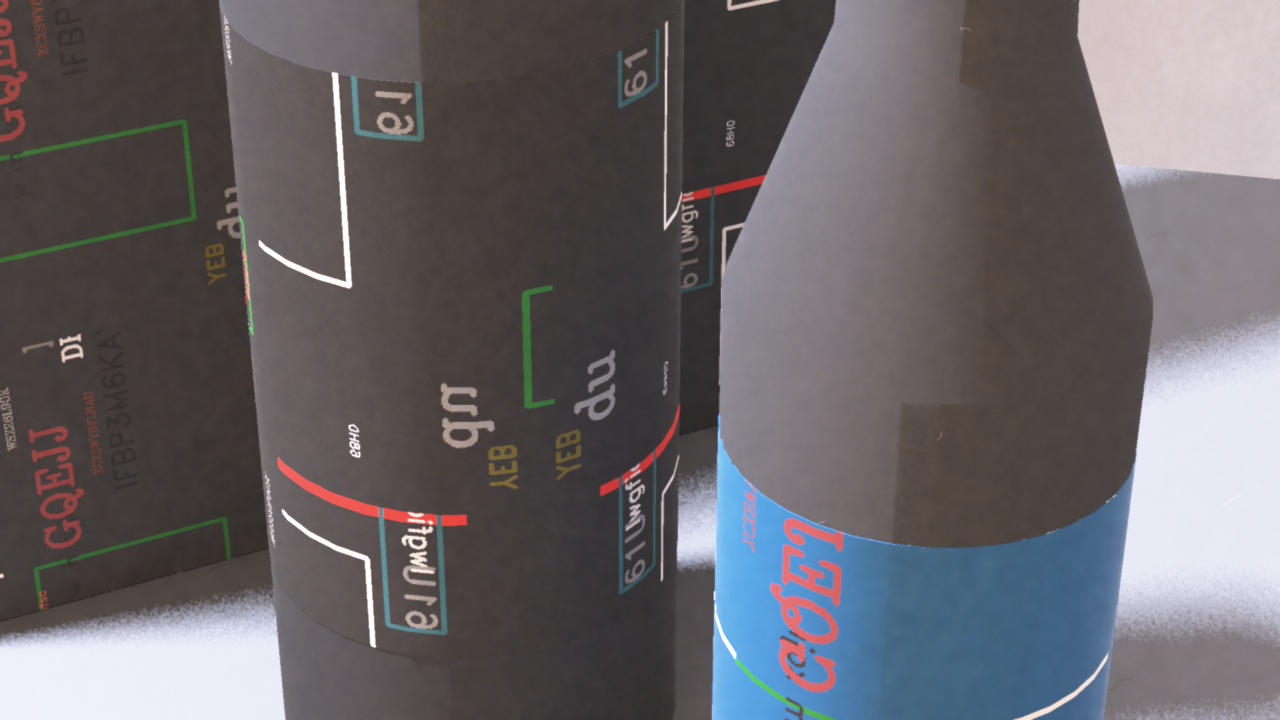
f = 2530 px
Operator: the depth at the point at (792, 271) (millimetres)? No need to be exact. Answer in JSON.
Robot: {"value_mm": 335}
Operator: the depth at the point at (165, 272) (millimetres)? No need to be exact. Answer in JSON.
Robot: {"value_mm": 492}
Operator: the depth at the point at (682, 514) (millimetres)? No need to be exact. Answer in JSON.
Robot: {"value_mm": 548}
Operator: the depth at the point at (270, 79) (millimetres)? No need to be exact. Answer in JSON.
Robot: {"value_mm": 395}
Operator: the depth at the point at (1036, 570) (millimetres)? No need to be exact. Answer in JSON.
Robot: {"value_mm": 346}
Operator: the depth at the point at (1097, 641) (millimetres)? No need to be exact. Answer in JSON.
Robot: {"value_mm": 364}
